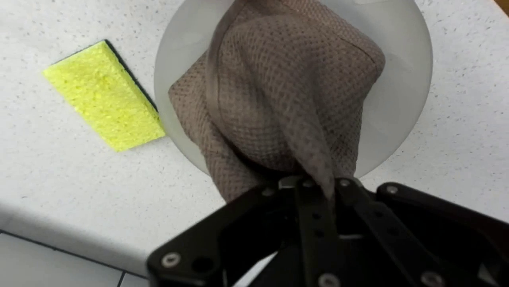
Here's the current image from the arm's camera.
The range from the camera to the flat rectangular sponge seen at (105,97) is 0.30 m.
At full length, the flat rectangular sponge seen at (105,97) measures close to 0.11 m.
